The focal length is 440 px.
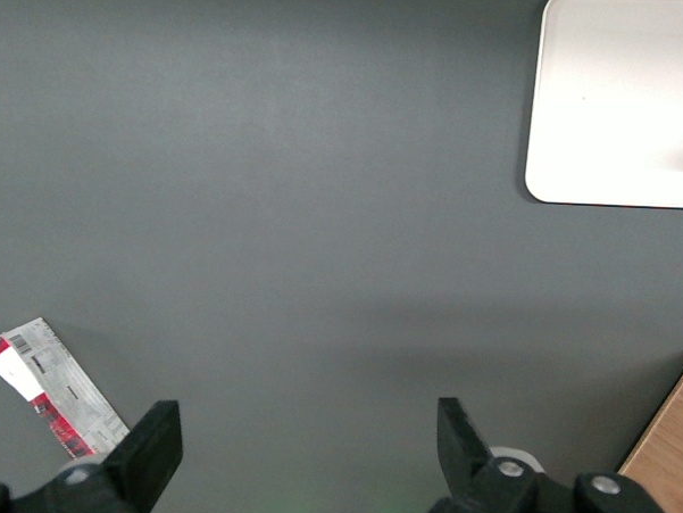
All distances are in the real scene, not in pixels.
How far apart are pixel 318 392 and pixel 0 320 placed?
0.484 meters

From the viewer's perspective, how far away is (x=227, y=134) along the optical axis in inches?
23.33

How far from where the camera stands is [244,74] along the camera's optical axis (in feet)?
1.900

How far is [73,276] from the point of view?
2.074ft

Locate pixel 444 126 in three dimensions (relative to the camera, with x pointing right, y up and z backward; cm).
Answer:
(13.7, 17.2, -58.6)

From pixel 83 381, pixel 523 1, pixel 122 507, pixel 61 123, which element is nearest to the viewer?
pixel 122 507

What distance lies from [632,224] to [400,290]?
1.077 feet

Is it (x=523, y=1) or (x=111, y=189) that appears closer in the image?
(x=523, y=1)

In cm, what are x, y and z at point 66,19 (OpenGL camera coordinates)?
(-35.9, 30.9, -57.3)

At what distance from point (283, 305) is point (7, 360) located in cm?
36.5

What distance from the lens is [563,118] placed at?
576 mm

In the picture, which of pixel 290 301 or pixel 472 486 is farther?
pixel 290 301

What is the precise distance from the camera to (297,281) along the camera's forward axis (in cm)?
62.6

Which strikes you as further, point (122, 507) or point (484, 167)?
point (484, 167)

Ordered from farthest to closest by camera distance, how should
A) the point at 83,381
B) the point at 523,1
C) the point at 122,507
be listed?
the point at 83,381, the point at 523,1, the point at 122,507

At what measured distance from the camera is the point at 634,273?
61.4 centimetres

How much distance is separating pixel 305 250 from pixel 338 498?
0.398 m

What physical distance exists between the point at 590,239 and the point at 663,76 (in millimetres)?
220

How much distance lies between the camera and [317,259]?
62.0 cm

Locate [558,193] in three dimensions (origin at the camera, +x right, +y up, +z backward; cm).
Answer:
(29.2, 8.4, -59.2)

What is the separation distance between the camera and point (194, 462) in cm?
68.0

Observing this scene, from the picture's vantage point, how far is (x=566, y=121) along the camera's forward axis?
577 millimetres

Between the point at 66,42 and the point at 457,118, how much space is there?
0.526m
